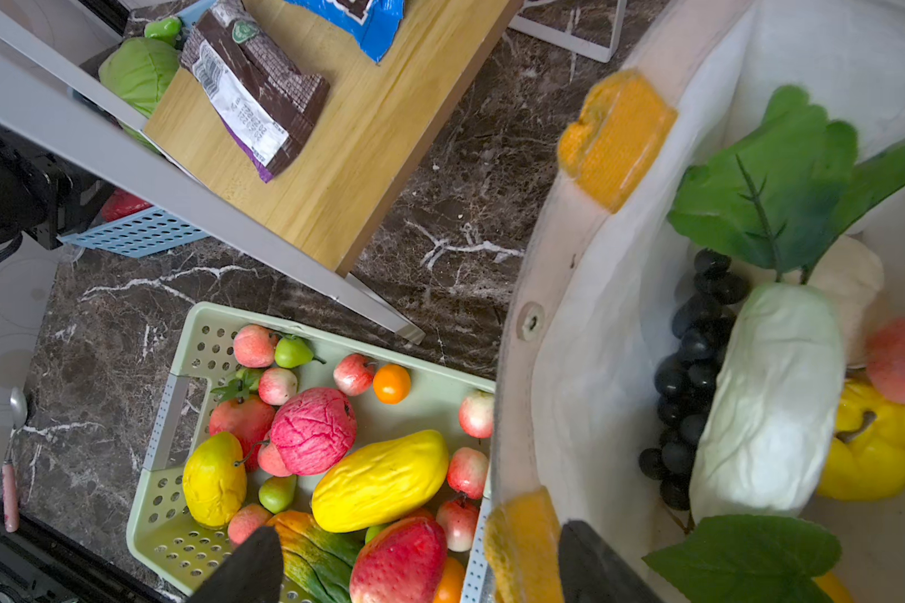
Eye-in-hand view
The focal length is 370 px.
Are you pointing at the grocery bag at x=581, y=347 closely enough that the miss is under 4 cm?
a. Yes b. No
b
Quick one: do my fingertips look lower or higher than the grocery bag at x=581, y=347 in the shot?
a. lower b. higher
a
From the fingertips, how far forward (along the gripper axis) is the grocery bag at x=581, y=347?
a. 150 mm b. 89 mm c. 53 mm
b
